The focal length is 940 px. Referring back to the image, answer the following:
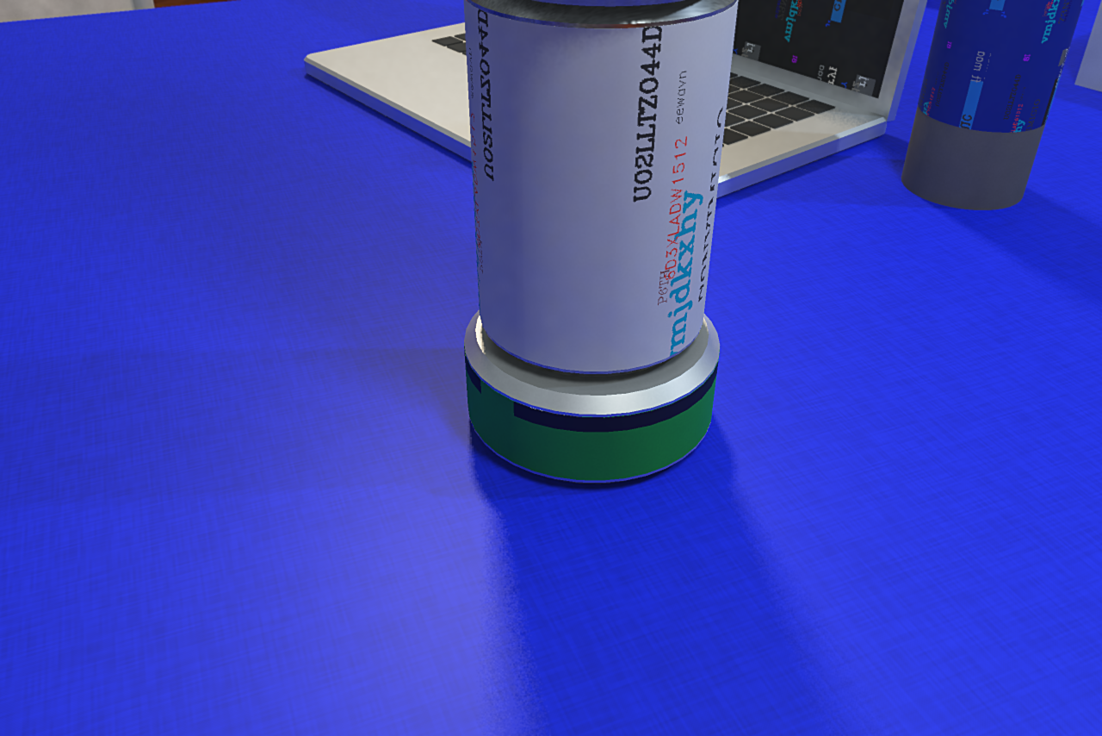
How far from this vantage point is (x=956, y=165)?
0.458 meters

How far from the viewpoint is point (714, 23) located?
0.775 ft

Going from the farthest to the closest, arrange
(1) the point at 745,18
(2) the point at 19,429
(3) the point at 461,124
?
(1) the point at 745,18, (3) the point at 461,124, (2) the point at 19,429

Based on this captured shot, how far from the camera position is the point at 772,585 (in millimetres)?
266

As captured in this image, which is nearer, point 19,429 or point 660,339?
point 660,339

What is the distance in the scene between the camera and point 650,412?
28.3 centimetres

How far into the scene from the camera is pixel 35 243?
0.436 metres

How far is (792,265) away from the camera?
16.53 inches

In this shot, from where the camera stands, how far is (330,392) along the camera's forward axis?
1.118ft

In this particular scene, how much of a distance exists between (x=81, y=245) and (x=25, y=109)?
8.30 inches

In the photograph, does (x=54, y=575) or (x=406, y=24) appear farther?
(x=406, y=24)

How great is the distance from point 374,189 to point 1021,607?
35.4 cm

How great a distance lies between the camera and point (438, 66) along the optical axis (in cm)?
61.6

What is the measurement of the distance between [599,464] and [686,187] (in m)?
0.088

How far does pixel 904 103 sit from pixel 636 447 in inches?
16.12

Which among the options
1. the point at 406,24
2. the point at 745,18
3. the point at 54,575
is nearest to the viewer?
the point at 54,575

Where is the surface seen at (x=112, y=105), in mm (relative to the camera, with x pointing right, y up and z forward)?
(-275, 164, 590)

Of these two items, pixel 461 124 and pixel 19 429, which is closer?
pixel 19 429

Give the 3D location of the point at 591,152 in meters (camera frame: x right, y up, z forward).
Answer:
(0.010, 0.055, 0.243)

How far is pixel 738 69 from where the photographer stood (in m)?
0.612

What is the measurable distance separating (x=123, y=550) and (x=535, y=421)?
12.7cm

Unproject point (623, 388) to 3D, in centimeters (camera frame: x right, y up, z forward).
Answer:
(2.2, -0.6, 28.4)

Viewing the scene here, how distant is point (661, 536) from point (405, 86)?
39.6cm
